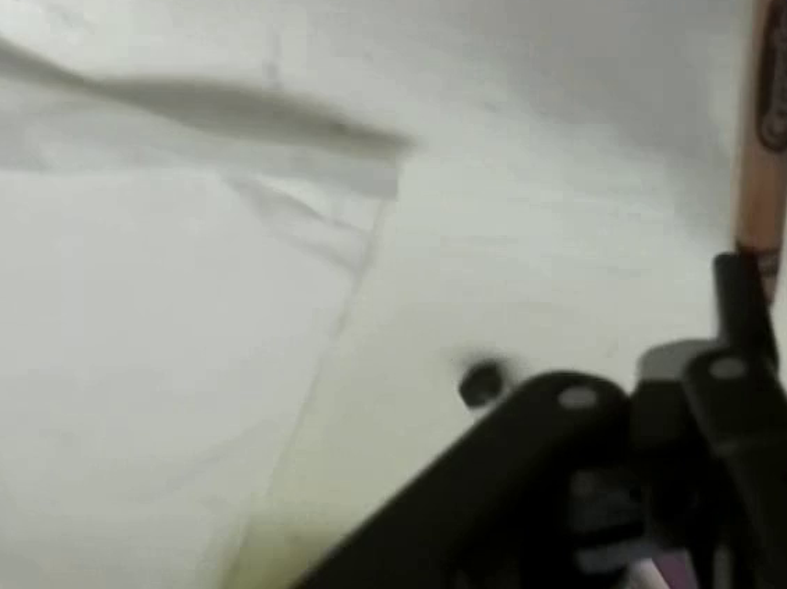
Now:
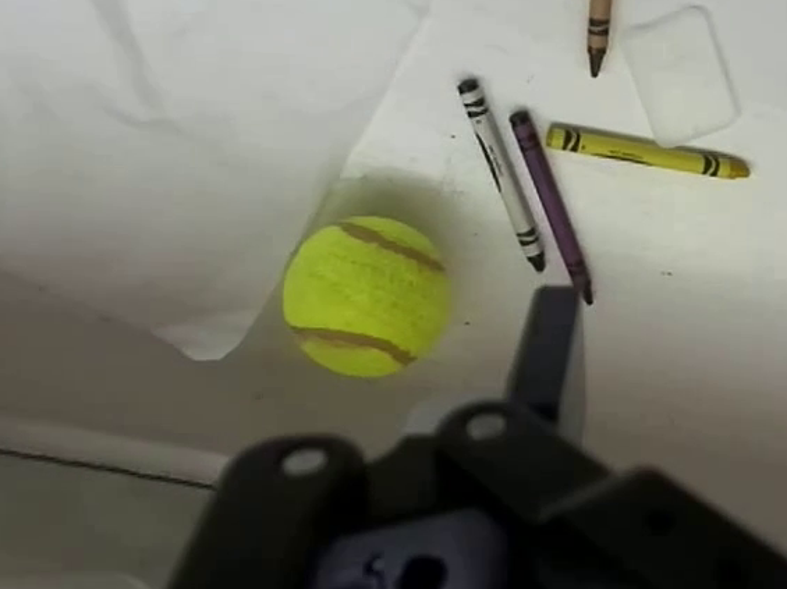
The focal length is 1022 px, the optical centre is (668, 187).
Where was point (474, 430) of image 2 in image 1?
on the gripper
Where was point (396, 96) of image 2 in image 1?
[333, 411]
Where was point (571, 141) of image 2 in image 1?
hidden
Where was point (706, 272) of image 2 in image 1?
out of view
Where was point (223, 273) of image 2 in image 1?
out of view
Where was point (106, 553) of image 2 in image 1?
out of view
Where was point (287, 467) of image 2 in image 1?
on the gripper
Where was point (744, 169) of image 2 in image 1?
out of view
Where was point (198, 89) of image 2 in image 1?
out of view
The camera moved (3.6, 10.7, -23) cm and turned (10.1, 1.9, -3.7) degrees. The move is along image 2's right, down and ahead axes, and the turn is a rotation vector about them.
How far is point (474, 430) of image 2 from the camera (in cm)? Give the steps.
Match in image 1: it moves with the camera, so can't triangulate
Estimated depth ≈ 11.4 cm
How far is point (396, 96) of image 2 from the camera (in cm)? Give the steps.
Match in image 1: (333, 411)
Lens distortion: small
With the camera's turn undone = (333, 411) rotated by (-10.1, -1.9, 3.7) degrees = (254, 588)
Shift in y = 588 - 96 = 492 px
Pixels from centre = 588 - 187 = 401 px
Depth = (focal length * move down - pixels from centre * move ahead) / shift = (1022 * 10.7 - 401 * (-23)) / 492 = (10935.4 - (-9223)) / 492 = 20158.4 / 492 = 41.0 cm
